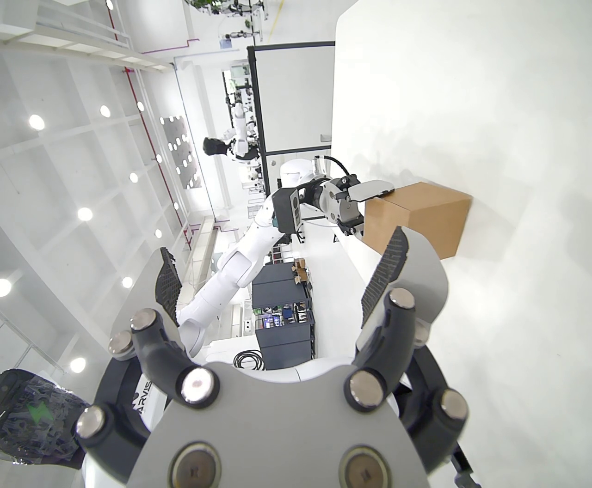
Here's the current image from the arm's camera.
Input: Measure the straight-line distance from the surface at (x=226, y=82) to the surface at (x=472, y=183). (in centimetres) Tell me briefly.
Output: Approximately 621 centimeters.
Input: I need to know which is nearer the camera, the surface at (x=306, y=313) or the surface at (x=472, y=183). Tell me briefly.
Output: The surface at (x=472, y=183).
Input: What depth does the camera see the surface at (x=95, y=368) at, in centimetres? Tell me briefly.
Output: Estimated at 336 centimeters.
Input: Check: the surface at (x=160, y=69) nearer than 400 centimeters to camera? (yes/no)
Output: No.
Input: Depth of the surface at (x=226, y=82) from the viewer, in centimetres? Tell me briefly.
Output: That's 508 centimeters.
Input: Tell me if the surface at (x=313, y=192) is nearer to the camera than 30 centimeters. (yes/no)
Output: No.
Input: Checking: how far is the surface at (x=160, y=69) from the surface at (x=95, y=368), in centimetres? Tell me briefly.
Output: The distance is about 624 centimeters.
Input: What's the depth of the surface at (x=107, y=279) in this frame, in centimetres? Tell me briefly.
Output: I'd estimate 389 centimeters.
